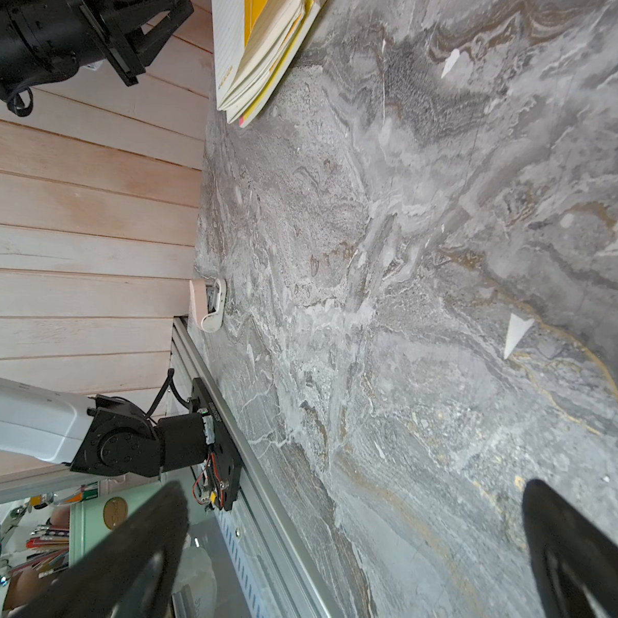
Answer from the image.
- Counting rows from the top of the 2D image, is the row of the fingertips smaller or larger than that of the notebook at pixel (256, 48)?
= larger
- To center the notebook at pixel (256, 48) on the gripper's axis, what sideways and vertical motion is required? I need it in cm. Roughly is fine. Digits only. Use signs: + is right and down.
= [-9, -14]
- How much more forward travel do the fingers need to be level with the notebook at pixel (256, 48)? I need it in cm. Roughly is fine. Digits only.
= 30
